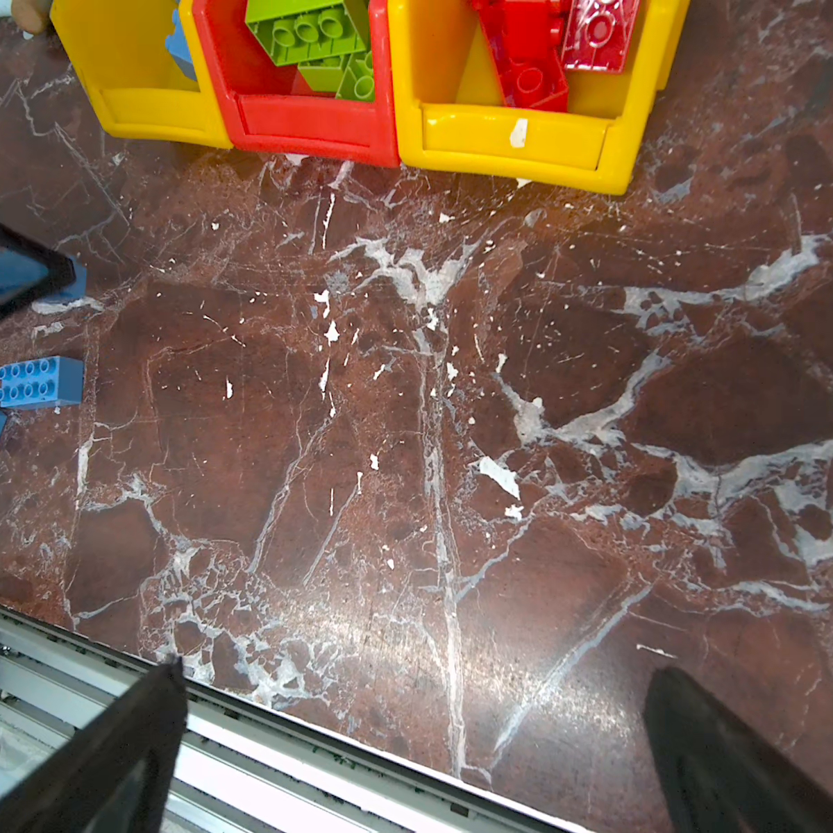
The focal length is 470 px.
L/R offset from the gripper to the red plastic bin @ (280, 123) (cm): left 7
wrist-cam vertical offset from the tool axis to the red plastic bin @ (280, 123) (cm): up 11
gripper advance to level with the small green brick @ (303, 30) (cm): 28
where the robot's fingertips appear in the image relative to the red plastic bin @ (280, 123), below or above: below
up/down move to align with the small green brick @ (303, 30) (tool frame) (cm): up 15
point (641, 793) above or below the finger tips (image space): below
